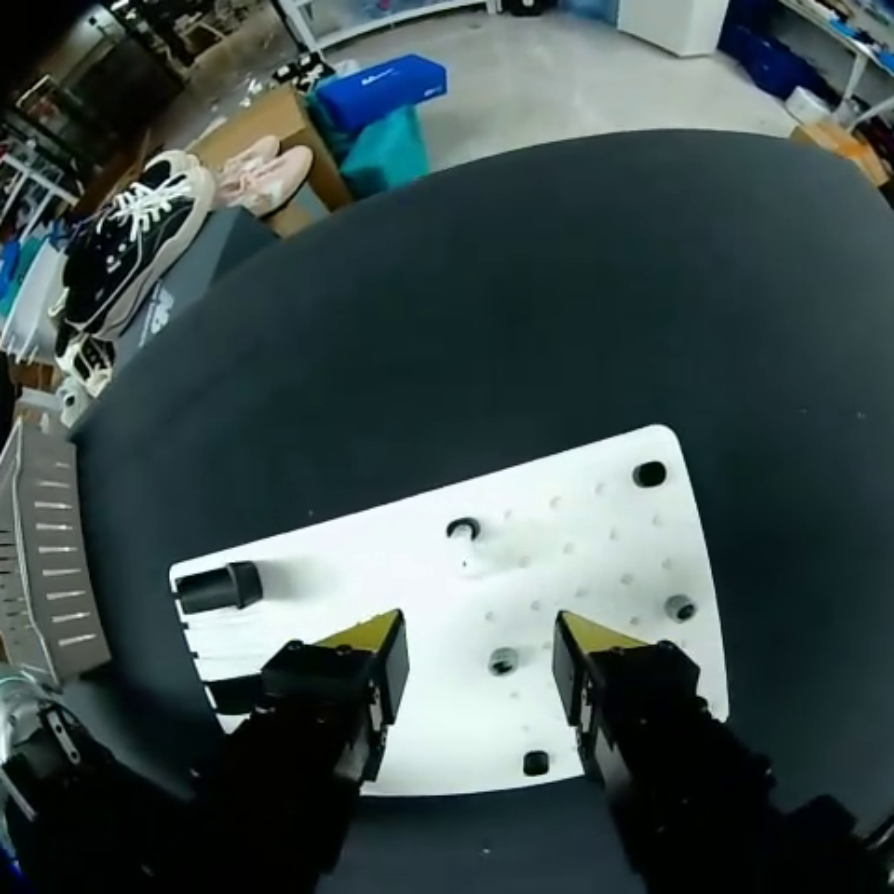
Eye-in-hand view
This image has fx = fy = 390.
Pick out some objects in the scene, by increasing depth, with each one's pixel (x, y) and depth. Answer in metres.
- white pegboard: [609, 531], 0.157 m
- dark gray shoe box: [228, 237], 0.378 m
- pink sneaker: [263, 190], 0.459 m
- cardboard box: [293, 218], 0.536 m

